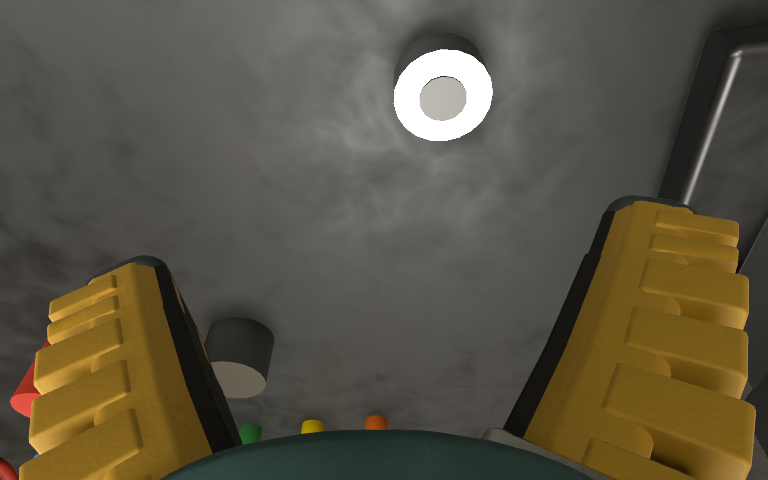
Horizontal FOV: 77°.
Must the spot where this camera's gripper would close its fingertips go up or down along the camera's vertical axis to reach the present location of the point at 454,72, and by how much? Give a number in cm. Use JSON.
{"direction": "up", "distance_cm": 12.6}

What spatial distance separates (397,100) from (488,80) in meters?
0.064

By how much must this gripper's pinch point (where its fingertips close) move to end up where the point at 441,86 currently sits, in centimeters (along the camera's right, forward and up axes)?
(4.0, 21.7, 11.8)

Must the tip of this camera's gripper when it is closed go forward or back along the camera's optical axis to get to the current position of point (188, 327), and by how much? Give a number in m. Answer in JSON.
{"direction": "back", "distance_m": 0.022}

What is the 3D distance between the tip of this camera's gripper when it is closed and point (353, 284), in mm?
414

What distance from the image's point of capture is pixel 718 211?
40.4 cm

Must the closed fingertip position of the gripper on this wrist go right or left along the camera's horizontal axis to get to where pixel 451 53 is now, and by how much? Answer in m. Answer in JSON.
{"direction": "right", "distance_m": 0.045}

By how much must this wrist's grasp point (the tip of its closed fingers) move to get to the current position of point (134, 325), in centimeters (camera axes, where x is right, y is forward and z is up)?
(-4.8, -2.6, -0.5)

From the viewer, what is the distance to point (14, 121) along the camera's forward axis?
392mm

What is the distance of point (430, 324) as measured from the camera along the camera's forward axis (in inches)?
22.75

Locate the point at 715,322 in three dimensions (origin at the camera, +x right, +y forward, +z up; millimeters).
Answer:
(52, 76, -13)

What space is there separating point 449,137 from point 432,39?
7.0cm

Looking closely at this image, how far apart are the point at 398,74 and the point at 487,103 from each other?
67mm

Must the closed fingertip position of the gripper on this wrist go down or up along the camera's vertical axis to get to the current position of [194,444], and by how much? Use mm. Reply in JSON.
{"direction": "down", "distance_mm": 18}

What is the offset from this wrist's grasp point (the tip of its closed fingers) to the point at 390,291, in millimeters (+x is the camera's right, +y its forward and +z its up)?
(7, 419, -46)

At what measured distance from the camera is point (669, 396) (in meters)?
0.062

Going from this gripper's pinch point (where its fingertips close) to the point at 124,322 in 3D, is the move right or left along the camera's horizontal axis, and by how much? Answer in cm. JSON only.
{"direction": "left", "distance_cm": 5.0}

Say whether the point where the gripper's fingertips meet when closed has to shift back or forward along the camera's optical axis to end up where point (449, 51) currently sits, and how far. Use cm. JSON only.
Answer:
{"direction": "forward", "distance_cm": 20.2}

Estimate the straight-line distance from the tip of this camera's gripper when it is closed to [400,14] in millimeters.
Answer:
274

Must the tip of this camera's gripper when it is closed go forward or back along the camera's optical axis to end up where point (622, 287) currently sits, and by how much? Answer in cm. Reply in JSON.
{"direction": "back", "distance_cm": 3.7}
